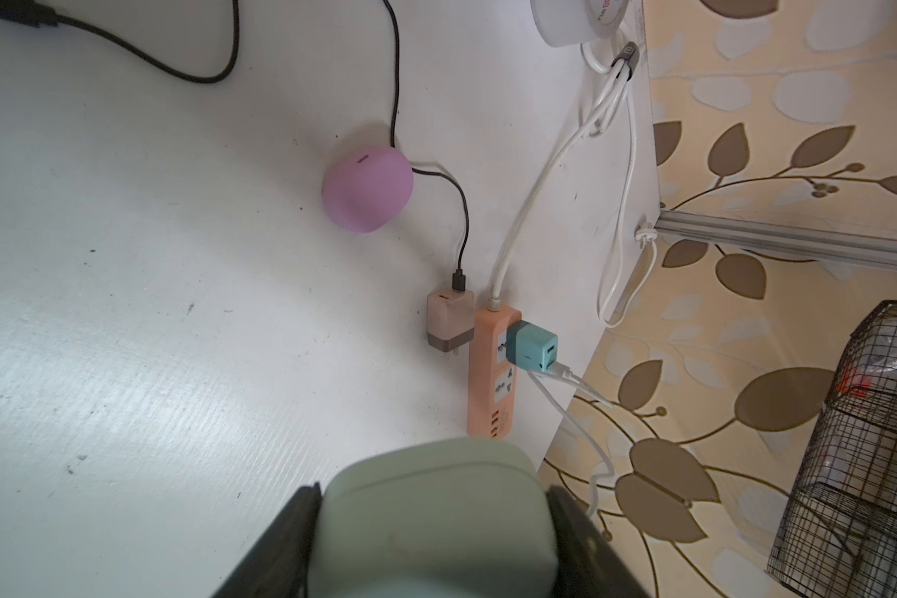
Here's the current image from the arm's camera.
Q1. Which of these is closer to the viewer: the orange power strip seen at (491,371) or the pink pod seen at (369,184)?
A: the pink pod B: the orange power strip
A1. A: the pink pod

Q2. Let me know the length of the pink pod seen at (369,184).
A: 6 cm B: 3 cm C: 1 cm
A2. A: 6 cm

